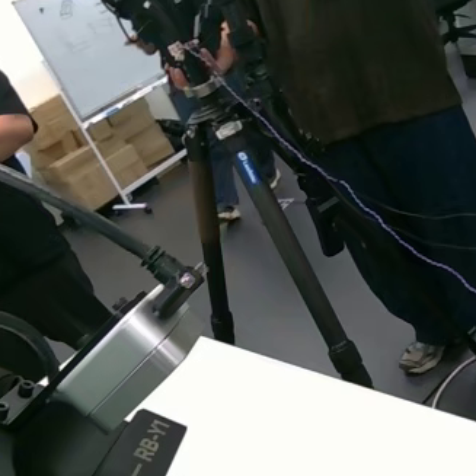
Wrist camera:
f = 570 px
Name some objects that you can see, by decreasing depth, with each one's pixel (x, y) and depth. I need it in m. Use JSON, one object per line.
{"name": "cardboard box", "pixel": [152, 146], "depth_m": 5.178}
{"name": "cardboard box", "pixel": [125, 163], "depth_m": 5.042}
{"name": "cardboard box", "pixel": [90, 187], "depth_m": 4.915}
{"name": "cardboard box", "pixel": [53, 112], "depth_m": 4.830}

